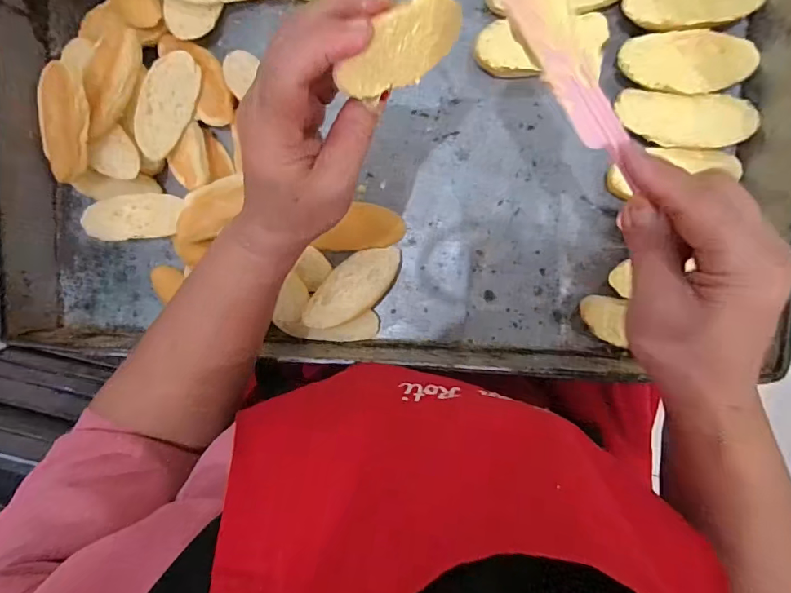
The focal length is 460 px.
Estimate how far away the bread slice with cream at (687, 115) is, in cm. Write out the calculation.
Edge pixels: (616, 112), (760, 120)
Actual size ≈ 10.8 cm
Size in the image = √((760 - 616)² + (120 - 112)²) = 144 px
Depth = focal length · actual size / size in the image = 460 · 10.8 / 144 = 34.5 cm
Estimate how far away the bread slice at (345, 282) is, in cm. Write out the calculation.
Edge pixels: (393, 246), (324, 329)
Actual size ≈ 9.1 cm
Size in the image = √((393 - 324)² + (329 - 246)²) = 108 px
Depth = focal length · actual size / size in the image = 460 · 9.1 / 108 = 38.8 cm
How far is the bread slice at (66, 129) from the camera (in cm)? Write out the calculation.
Edge pixels: (60, 60), (68, 184)
Actual size ≈ 10.0 cm
Size in the image = √((68 - 60)² + (184 - 60)²) = 124 px
Depth = focal length · actual size / size in the image = 460 · 10.0 / 124 = 37.1 cm
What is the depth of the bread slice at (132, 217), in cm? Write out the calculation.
Edge pixels: (80, 220), (180, 213)
Actual size ≈ 8.8 cm
Size in the image = √((180 - 80)² + (220 - 213)²) = 100 px
Depth = focal length · actual size / size in the image = 460 · 8.8 / 100 = 40.5 cm
